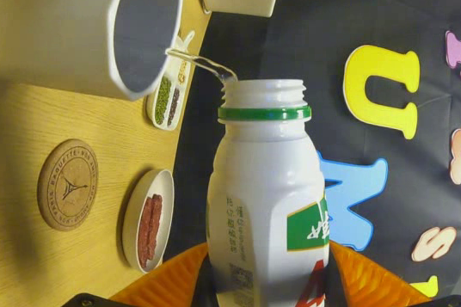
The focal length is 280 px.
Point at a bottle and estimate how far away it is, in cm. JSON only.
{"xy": [265, 193], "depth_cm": 9.5}
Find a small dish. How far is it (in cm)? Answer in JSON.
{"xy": [139, 211], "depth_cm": 32.2}
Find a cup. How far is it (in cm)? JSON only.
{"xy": [70, 22], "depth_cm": 7.6}
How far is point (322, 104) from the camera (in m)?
0.75
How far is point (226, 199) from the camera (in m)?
0.10
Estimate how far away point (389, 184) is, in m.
0.78
